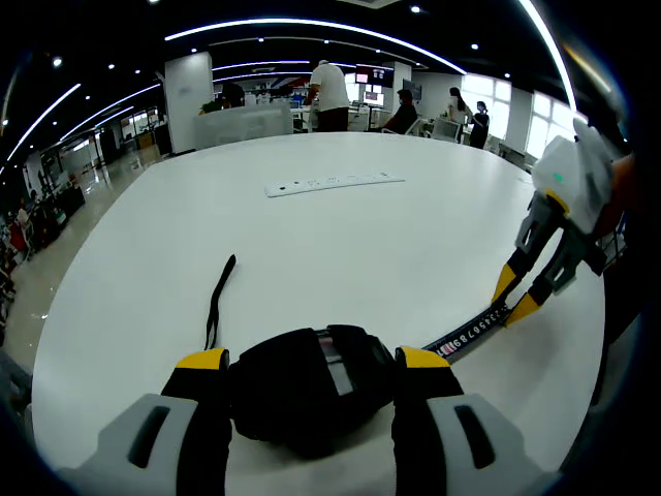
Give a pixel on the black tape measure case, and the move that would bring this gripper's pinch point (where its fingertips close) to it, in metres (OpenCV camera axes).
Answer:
(310, 391), offset (-0.007, -0.003, -0.041)

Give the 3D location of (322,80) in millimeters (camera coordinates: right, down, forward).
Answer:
(32, -2225, 2169)

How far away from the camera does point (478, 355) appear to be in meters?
0.14

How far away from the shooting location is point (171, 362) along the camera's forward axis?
0.14m

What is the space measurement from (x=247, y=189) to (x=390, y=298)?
32.4cm

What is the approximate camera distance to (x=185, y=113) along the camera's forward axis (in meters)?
3.69

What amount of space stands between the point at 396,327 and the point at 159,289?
249 mm

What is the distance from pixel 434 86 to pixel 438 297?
23.489 feet

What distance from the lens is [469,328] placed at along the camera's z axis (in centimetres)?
15.7

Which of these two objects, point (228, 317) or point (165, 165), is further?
point (165, 165)

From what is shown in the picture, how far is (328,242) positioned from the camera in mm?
263

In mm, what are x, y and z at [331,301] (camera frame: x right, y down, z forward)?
(10, 45, 196)

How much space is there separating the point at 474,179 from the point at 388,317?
24.65 inches

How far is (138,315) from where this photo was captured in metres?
0.16

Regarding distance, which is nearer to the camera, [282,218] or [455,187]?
[282,218]

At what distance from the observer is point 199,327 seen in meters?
0.17

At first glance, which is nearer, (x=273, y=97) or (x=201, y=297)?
(x=201, y=297)

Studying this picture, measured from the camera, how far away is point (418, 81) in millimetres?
4689
